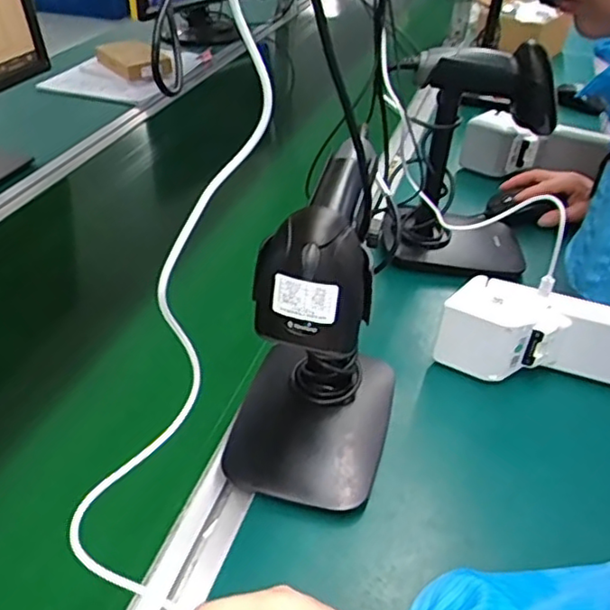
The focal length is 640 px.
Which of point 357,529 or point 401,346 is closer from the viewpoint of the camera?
point 357,529

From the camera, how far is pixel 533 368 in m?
0.61

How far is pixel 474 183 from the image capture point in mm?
983

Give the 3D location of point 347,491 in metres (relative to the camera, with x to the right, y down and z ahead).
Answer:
(0.033, 0.143, 0.495)

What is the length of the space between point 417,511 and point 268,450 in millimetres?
126

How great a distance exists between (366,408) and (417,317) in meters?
0.18

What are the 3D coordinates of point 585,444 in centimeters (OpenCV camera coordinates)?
(24.5, 12.2, 56.3)

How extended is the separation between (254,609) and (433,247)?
0.52 metres

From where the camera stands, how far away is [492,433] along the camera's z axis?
1.867 ft

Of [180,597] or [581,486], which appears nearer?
[180,597]

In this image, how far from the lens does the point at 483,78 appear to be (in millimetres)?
684

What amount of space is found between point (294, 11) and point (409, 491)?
148.8cm

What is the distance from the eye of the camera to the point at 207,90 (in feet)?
5.73

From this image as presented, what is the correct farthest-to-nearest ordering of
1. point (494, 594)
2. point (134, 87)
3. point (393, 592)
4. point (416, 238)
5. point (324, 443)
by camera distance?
point (134, 87)
point (416, 238)
point (324, 443)
point (393, 592)
point (494, 594)

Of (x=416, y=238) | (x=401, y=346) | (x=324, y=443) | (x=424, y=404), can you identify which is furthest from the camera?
(x=416, y=238)

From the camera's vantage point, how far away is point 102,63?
131.1 cm

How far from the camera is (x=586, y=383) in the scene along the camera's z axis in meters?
0.62

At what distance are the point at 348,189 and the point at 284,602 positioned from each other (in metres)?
0.25

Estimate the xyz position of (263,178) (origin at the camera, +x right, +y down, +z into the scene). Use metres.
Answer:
(-0.111, -0.344, 1.746)

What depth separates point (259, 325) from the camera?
41.2cm

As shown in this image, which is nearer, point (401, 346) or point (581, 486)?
point (581, 486)

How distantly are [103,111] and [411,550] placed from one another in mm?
1030

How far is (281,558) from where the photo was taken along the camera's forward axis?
454 millimetres
